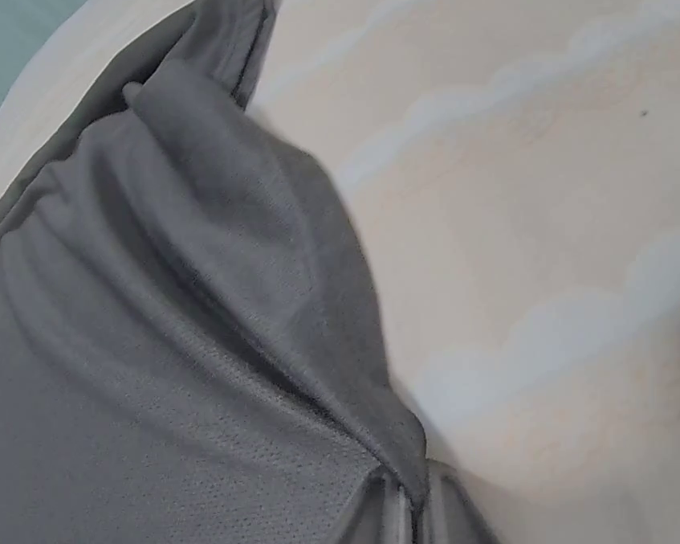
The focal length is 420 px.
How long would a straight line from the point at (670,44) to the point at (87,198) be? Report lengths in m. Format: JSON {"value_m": 0.239}
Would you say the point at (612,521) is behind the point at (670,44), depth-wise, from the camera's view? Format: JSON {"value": false}
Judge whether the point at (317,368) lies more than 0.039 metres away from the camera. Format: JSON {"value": true}
